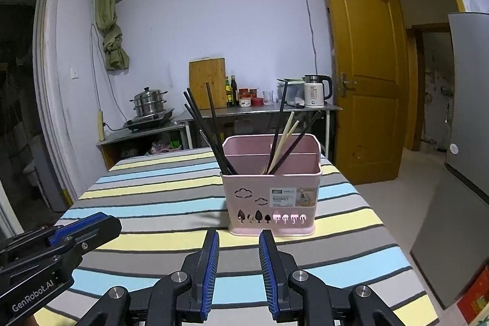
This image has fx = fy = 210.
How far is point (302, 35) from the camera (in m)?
1.382
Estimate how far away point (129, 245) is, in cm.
33.3
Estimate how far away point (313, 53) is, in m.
1.456
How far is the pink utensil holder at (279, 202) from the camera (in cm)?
29.5
